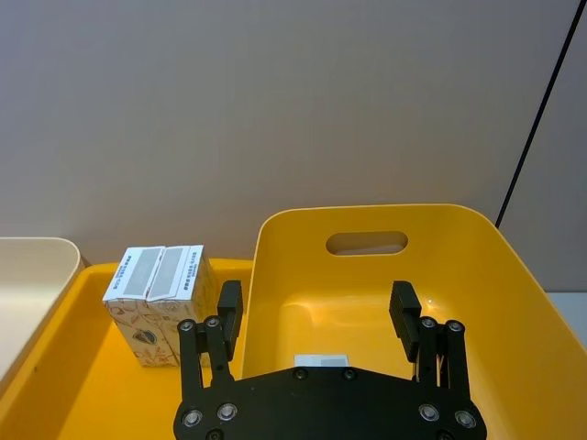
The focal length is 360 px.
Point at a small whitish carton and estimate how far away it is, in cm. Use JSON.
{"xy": [125, 297], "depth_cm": 27.6}
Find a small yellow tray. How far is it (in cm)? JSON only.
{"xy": [80, 387], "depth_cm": 32.3}
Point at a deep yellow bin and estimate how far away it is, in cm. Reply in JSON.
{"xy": [316, 302], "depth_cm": 38.9}
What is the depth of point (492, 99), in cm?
27.2
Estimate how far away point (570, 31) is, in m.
0.241
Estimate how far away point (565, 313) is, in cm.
37.9
